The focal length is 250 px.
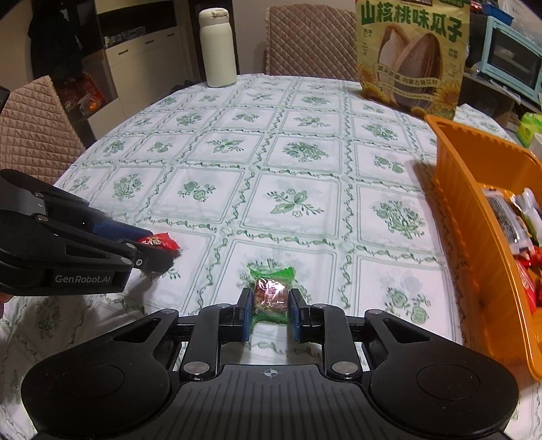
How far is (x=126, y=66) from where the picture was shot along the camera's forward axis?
5.286 ft

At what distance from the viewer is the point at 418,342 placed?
67mm

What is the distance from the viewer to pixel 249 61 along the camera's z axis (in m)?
1.15

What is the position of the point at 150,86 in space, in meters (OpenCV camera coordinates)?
(-1.191, -1.478, 2.017)

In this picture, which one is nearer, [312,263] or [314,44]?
[312,263]

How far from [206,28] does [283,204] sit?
0.43m

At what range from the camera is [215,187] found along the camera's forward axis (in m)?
0.25

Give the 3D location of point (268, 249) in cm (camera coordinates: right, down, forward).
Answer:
(-0.1, 1.2, 20.0)

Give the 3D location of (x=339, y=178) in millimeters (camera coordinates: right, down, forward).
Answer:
(71, -57, 249)

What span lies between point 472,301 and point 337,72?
42.24 inches

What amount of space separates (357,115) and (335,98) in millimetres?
76

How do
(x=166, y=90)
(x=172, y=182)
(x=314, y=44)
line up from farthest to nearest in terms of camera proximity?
(x=166, y=90), (x=314, y=44), (x=172, y=182)

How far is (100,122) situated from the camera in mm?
1569

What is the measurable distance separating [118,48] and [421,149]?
7.849 ft

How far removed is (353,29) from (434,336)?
1141 mm

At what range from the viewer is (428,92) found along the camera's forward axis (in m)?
0.31

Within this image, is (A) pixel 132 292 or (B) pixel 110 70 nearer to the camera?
(A) pixel 132 292

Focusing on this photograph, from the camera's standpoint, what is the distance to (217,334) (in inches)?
2.90

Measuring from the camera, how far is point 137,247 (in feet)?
0.48

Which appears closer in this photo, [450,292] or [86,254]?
[86,254]

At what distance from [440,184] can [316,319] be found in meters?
0.24

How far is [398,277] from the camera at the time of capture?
0.17 meters

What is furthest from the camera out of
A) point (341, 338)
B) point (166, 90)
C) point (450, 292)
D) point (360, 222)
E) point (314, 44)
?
point (166, 90)
